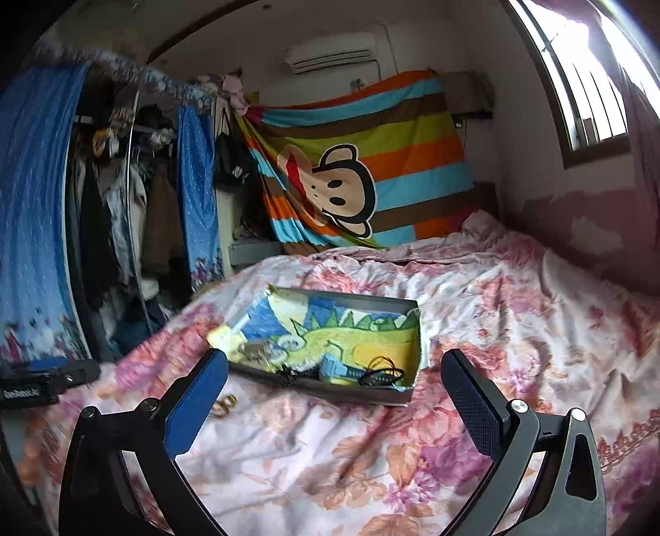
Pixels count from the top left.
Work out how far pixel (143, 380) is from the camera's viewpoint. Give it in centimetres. It's 34 centimeters away.
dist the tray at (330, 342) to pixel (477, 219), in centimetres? My estimate is 142 centimeters.
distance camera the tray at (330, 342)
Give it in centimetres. About 46 centimeters from the camera.
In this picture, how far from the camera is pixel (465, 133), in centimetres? Its depth is about 154 centimeters.
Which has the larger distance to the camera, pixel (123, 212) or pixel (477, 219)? Pixel (477, 219) is farther.
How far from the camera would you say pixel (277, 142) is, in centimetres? I'd estimate 157 centimeters.
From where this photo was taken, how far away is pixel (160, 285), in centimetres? The camera is 115 centimeters from pixel (160, 285).
